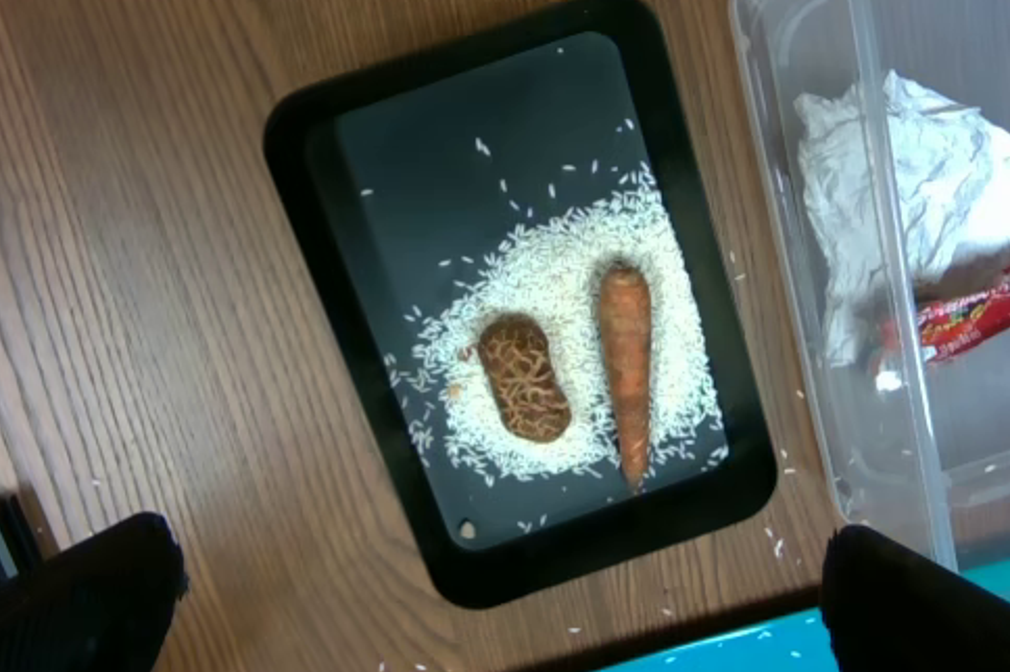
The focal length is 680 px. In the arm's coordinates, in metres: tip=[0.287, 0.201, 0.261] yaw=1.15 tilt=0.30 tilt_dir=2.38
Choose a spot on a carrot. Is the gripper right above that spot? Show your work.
Carrot: at (622, 297)
Going straight down, the gripper lands at: (450, 289)
Gap right in the picture ≈ 0.084 m
Gap up in the picture ≈ 0.000 m
Picture right, in the arm's axes = (cos(yaw), sin(yaw)) = (cos(1.15), sin(1.15)) = (0.408, 0.913)
Picture up, in the arm's axes = (-sin(yaw), cos(yaw)) = (-0.913, 0.408)
Move = gap right × picture right + gap up × picture up = 0.084 × (0.408, 0.913) + 0.000 × (-0.913, 0.408) = (0.034, 0.077) m
Target = tip + move = (0.287, 0.201) + (0.034, 0.077) = (0.321, 0.278) m
Length of the move = √(0.034² + 0.077²) = 0.084 m
Lined up (within 0.02 m)? 0.084 ≥ 0.02, so no
